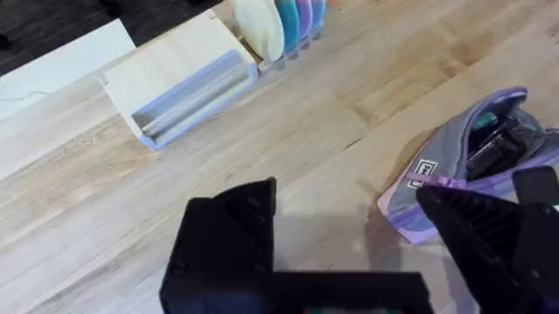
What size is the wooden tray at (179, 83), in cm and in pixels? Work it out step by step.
Actual size ≈ 18.5 cm
Edges: (122, 116), (237, 39)
Size in pixels = sqrt((237 - 122)^2 + (116 - 39)^2) = 138 px
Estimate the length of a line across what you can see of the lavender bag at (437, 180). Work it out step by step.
Actual size ≈ 22.3 cm
Edges: (383, 214), (537, 120)
Size in pixels = sqrt((537 - 383)^2 + (214 - 120)^2) = 180 px
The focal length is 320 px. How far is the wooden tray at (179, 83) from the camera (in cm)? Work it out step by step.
Depth = focal length * actual size / size in pixels = 320 * 18.5 / 138 = 42.9 cm
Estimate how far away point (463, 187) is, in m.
0.32
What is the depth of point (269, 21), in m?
0.41
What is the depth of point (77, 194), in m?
0.44
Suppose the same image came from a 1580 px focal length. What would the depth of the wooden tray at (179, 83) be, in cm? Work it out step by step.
Depth = focal length * actual size / size in pixels = 1580 * 18.5 / 138 = 211.8 cm
